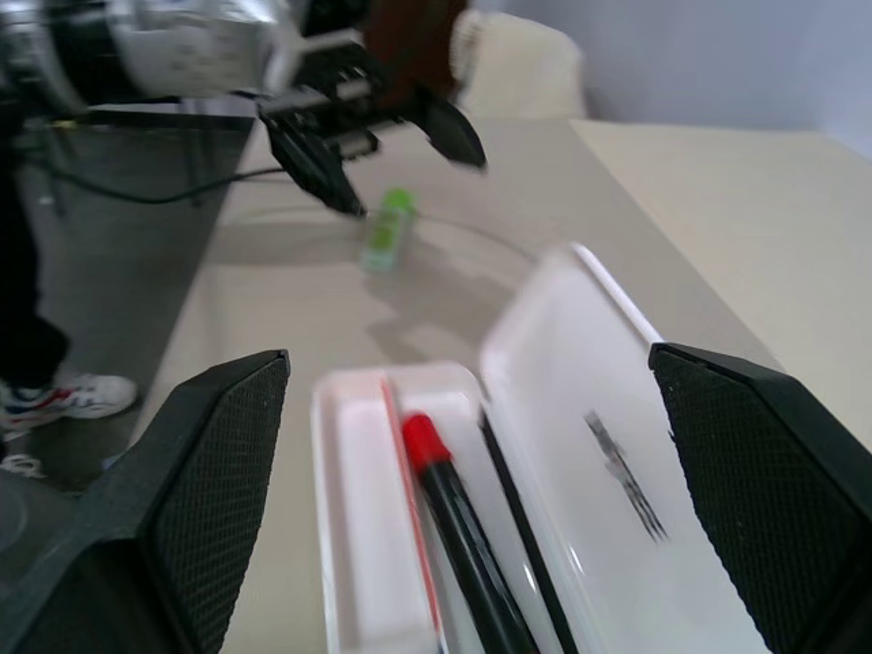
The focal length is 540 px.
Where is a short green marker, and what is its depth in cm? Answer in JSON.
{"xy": [387, 229], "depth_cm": 41.7}
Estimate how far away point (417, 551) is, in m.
0.230
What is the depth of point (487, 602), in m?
0.201
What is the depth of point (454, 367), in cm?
29.6
